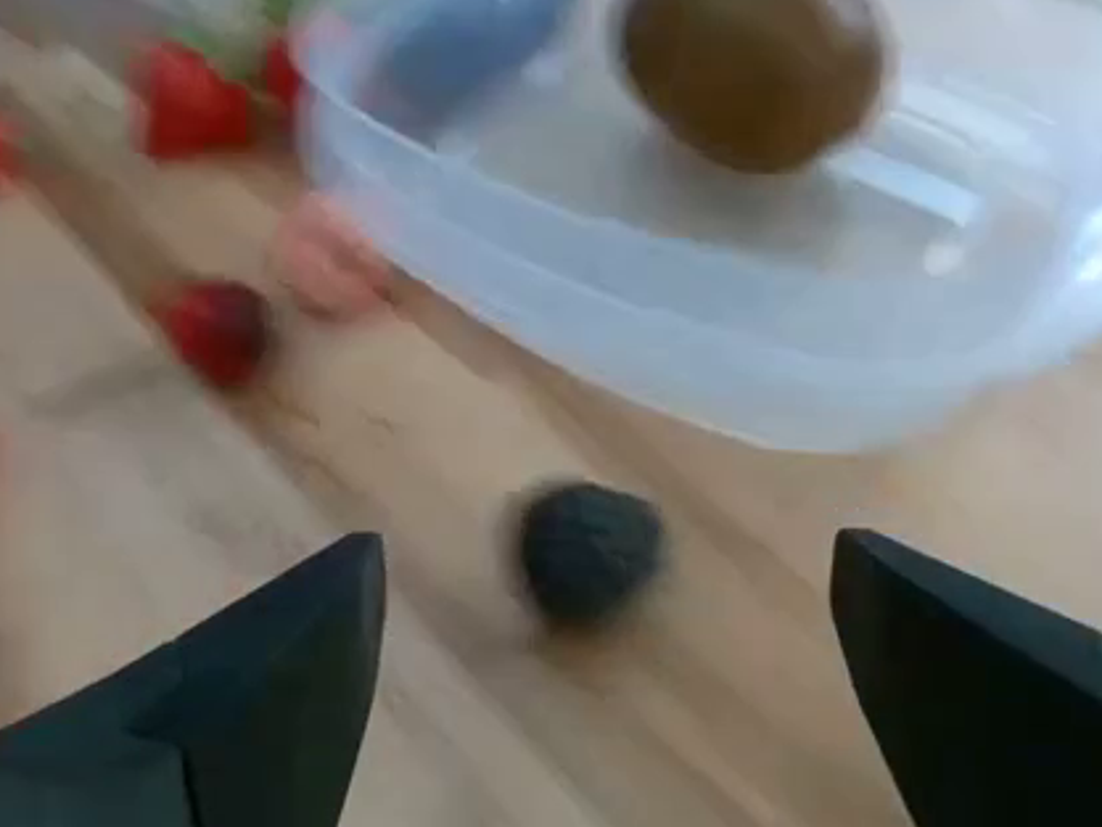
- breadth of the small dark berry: 2.6 centimeters
